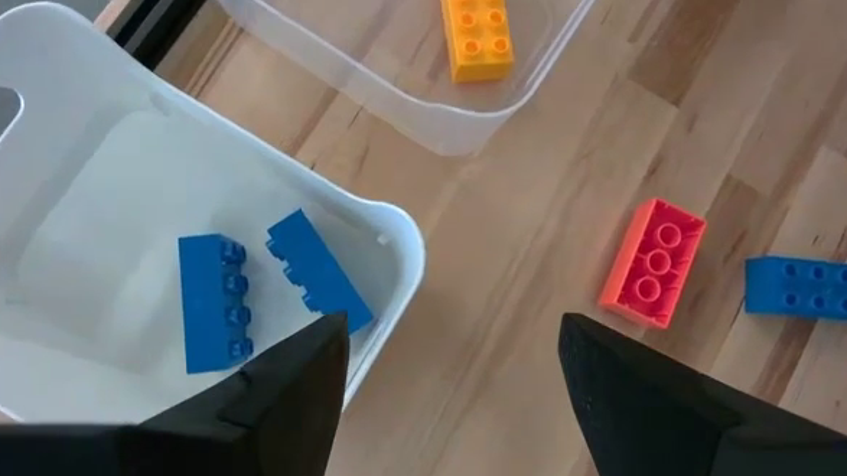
In the camera view, does sliding the blue block located at x=212, y=256 toward the small blue studded plastic brick located at x=797, y=287 mean moving it left or right? Answer: right
Keeping the small blue studded plastic brick located at x=797, y=287 visible while masking the blue block located at x=212, y=256, from which side of the image should a card slide in: right or left? Answer: left
Suppose the photo is turned upside down. Does the orange-yellow block located at x=479, y=41 end up nearer the bottom than the blue block located at x=212, y=256? Answer: yes
